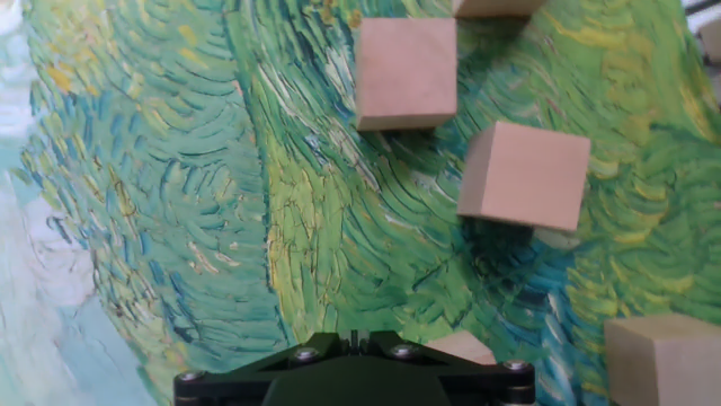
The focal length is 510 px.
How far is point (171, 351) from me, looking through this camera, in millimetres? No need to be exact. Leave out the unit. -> 348
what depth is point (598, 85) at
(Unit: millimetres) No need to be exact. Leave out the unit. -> 376
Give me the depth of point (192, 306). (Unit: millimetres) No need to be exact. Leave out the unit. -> 349
